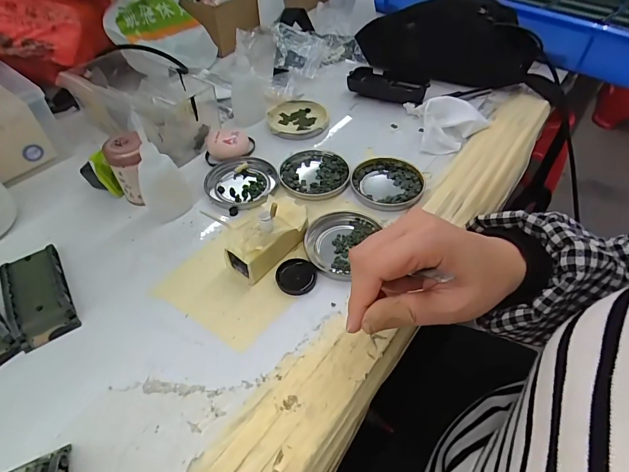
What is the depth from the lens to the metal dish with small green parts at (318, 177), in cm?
43.3
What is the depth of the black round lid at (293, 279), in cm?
34.4
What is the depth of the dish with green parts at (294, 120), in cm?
50.7
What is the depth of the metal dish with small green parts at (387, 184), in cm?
42.0
